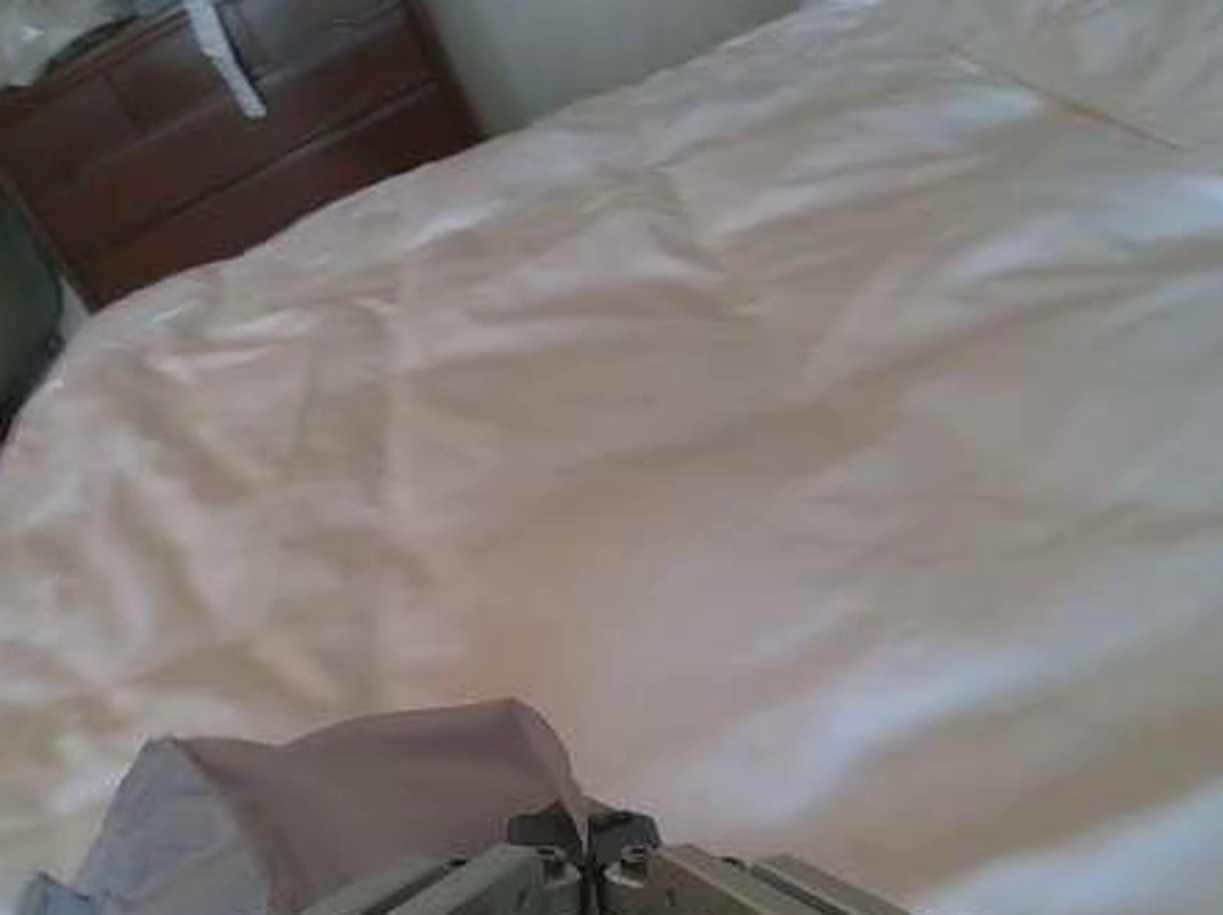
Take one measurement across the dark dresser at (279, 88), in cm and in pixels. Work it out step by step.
Physical span ≈ 113.1 cm
Opposite edges: (23, 207), (426, 20)
Apparent span = √((426 − 23)² + (207 − 20)²) = 444 px
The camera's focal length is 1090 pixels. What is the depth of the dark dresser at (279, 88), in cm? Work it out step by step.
Distance = focal length × physical span / apparent span = 1090 × 113.1 / 444 = 277.7 cm
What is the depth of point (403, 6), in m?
2.58
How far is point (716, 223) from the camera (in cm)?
89.9
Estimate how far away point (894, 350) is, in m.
0.62
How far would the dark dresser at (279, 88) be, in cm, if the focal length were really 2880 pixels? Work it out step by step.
Distance = focal length × physical span / apparent span = 2880 × 113.1 / 444 = 733.6 cm
